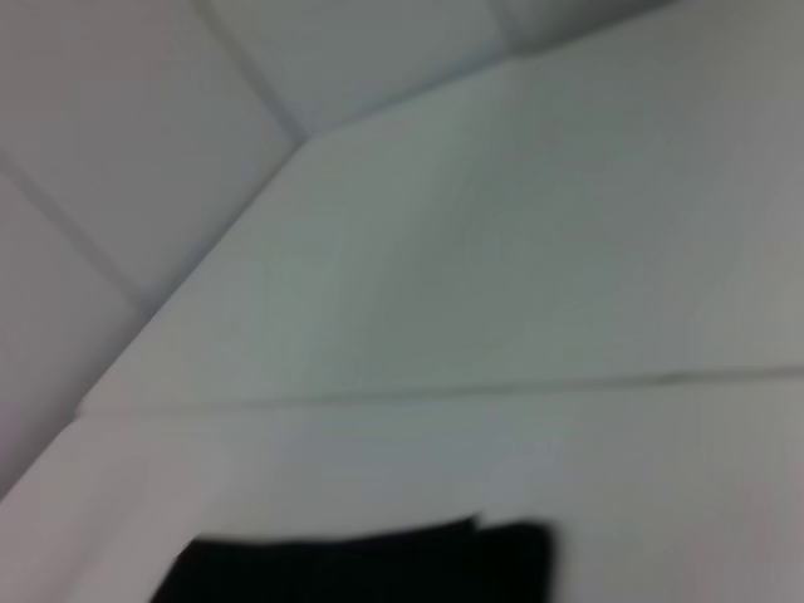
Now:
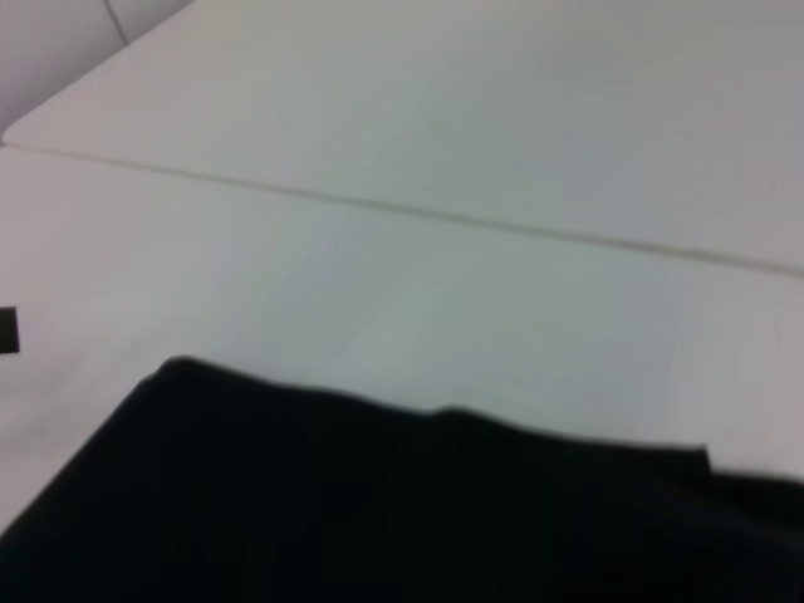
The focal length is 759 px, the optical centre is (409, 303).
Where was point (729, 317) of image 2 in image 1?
[512, 427]
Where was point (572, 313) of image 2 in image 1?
[428, 449]
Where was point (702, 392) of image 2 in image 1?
[494, 483]
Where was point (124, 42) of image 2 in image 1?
[152, 311]
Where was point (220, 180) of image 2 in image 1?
[220, 407]
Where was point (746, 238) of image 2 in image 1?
[526, 368]
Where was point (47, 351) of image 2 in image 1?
[123, 564]
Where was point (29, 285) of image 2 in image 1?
[106, 521]
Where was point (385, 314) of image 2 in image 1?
[322, 480]
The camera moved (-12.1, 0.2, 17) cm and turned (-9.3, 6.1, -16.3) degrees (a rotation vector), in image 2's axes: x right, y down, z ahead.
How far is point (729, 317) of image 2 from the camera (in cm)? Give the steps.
Match in image 1: (512, 427)
Lens distortion: small
Corrected for the turn = (512, 427) rotated by (9.3, -6.1, 16.3) degrees = (410, 316)
Disparity in x = 410 - 729 = -319 px
Pixels from centre = 410 - 409 = 1 px
Depth = (focal length * move right - pixels from centre * move ahead) / disparity = (759 * (-12.1) - 1 * 17) / (-319) = (-9183.9 - 17) / (-319) = -9200.9 / (-319) = 28.8 cm
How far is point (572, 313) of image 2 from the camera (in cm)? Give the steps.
Match in image 1: (428, 449)
Lens distortion: small
Corrected for the turn = (428, 449) rotated by (9.3, -6.1, 16.3) degrees = (324, 314)
Disparity in x = 324 - 572 = -248 px
Pixels from centre = 324 - 409 = -85 px
Depth = (focal length * move right - pixels from centre * move ahead) / disparity = (759 * (-12.1) - (-85) * 17) / (-248) = (-9183.9 - (-1445)) / (-248) = -7738.9 / (-248) = 31.2 cm
